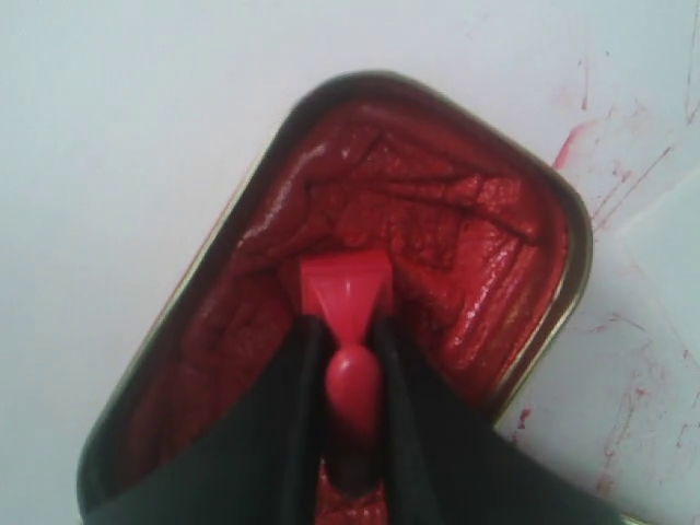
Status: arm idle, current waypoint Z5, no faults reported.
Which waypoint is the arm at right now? Waypoint Z5
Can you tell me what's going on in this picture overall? Dark gripper fingers are holding a red object above a rounded rectangular tin with a wrinkled red interior. The tin sits on a pale surface, which has red smears and streaks on the right side.
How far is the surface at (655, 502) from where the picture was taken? 0.177 m.
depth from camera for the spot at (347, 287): 0.115 m.
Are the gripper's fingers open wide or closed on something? Closed around a red object
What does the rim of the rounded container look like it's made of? The rim looks like it's made of metal.
